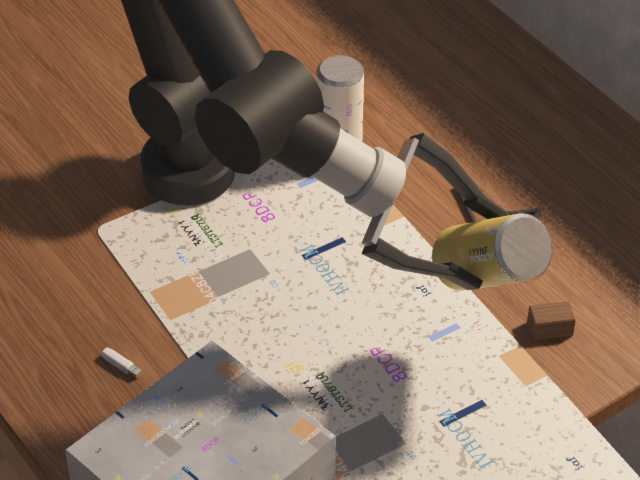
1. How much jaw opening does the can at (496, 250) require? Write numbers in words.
six centimetres
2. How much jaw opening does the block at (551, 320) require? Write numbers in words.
five centimetres
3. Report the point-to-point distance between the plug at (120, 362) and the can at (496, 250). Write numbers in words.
forty-two centimetres
